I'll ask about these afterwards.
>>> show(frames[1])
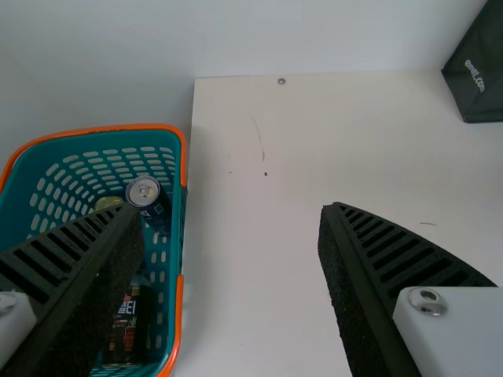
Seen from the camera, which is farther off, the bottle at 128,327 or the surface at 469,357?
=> bottle at 128,327
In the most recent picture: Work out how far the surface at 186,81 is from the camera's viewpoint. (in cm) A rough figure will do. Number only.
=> 61
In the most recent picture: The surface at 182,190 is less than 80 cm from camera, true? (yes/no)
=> Yes.
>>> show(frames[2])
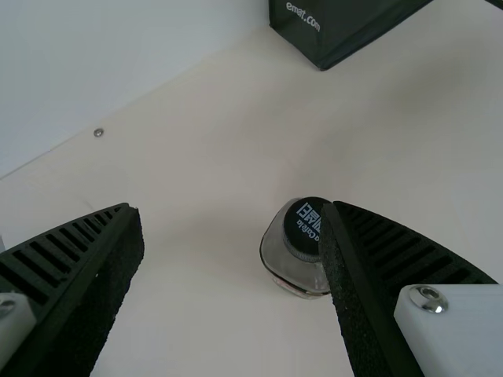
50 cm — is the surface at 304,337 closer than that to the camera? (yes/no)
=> Yes.
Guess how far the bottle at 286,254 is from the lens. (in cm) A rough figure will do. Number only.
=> 19
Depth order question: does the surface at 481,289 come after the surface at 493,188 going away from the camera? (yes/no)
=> No.
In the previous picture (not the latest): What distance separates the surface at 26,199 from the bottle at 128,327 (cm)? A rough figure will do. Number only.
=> 25
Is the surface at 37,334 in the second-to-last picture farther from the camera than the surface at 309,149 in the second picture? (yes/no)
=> No.
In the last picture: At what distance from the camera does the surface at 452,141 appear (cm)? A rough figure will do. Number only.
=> 38
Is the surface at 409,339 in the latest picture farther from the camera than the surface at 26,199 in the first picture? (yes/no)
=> No.
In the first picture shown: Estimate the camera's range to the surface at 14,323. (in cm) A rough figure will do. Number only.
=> 6
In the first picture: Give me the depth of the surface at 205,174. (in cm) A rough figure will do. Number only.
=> 50
